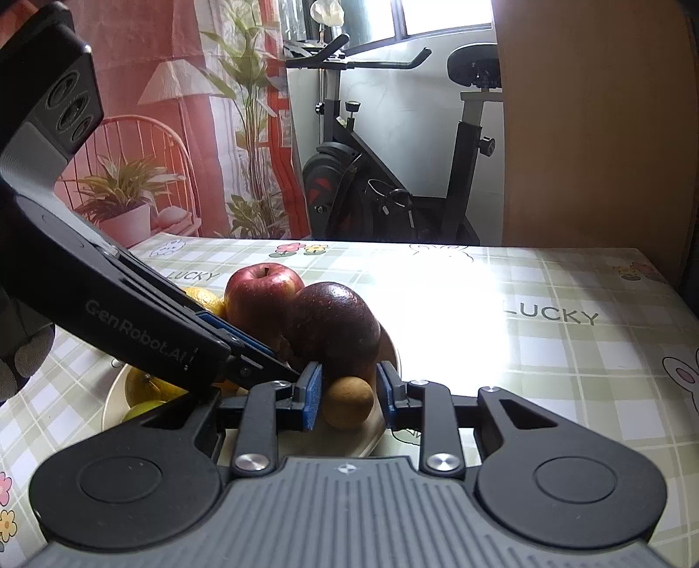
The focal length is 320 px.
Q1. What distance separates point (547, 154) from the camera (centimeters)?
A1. 36.7 cm

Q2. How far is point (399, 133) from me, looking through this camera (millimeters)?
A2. 1224 mm

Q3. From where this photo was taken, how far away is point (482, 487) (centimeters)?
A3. 4.7 cm

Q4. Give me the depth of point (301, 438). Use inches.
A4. 6.3 in

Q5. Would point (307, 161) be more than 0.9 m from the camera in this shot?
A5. yes

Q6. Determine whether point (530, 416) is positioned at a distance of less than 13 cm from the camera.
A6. yes

